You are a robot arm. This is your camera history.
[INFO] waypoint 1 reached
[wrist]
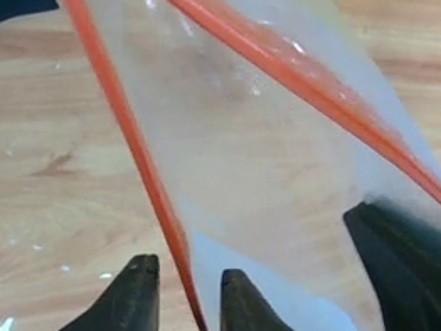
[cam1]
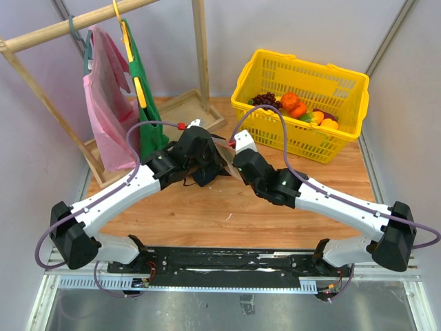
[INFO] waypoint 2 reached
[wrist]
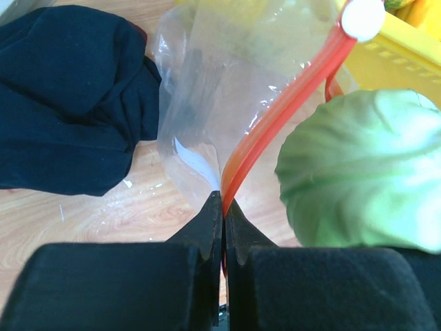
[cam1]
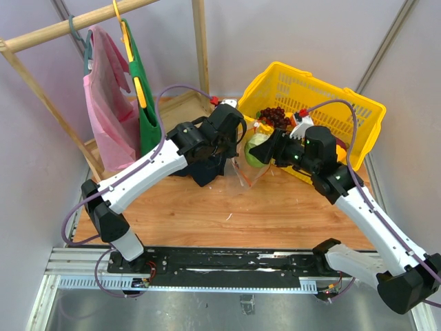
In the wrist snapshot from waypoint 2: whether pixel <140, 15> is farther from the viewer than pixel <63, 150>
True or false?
True
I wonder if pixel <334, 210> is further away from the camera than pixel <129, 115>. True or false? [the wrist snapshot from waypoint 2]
False
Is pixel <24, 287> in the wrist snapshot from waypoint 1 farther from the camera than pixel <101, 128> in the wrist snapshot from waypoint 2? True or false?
True
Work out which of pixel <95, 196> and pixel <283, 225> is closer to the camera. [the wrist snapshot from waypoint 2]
Pixel <95, 196>
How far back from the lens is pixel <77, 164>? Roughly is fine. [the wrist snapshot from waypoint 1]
353 millimetres
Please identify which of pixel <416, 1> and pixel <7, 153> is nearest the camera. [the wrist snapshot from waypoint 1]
Pixel <7, 153>
